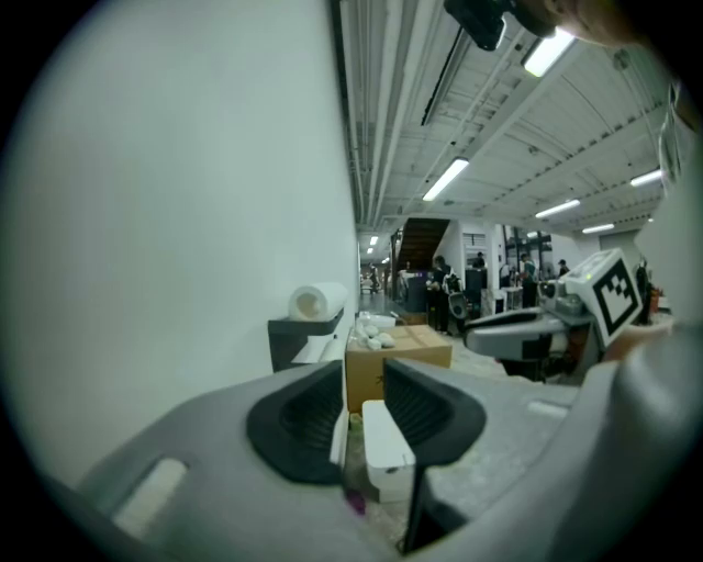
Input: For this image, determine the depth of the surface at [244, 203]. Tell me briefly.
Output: About 16.3 cm.
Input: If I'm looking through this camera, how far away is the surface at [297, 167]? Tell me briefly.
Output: Around 30.7 cm.
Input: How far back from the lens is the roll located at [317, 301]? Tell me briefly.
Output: Approximately 21.9 cm.
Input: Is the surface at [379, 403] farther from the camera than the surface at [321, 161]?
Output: yes
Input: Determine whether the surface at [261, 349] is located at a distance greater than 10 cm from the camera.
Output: yes
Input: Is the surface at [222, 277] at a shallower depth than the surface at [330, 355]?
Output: yes
